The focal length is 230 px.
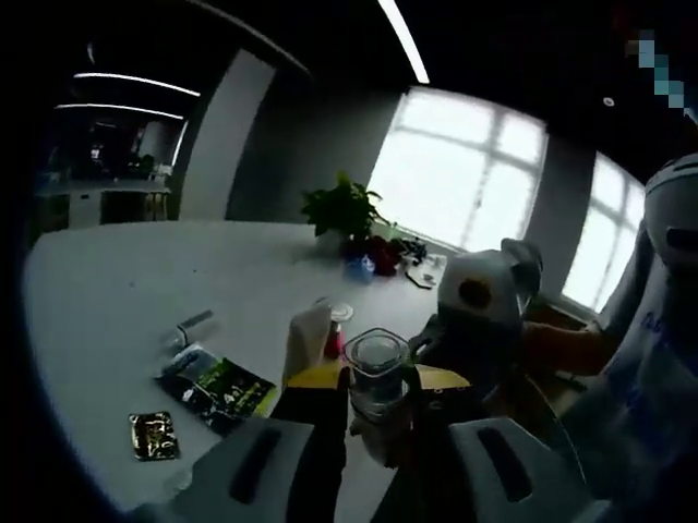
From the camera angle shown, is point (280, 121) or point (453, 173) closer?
point (453, 173)

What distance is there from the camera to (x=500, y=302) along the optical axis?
151mm

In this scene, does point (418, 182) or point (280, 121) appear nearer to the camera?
point (418, 182)

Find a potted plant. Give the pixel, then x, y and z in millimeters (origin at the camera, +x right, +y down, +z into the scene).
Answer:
(344, 207), at (-123, -266, 976)

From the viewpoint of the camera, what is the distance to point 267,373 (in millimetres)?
297

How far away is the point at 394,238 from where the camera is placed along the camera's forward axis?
1.58 meters

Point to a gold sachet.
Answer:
[153,436]

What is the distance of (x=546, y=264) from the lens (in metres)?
1.85

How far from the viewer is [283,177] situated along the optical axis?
269.1 cm

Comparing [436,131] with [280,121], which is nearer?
[436,131]

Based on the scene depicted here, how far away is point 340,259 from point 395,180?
5.533ft

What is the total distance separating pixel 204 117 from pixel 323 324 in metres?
2.76

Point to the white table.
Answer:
(120, 294)

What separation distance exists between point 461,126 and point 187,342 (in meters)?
2.77

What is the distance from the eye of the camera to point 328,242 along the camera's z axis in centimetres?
99.2

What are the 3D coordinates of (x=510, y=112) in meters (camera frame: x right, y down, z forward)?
(1.552, -1.750, 1.799)

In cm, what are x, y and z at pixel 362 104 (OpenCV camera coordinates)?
(-12.0, -199.0, 227.6)

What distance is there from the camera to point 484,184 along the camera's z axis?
2.08 metres

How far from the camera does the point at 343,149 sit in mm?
2422

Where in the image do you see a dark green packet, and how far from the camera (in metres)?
(218,387), 0.226 metres

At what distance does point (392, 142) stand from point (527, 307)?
2.63m
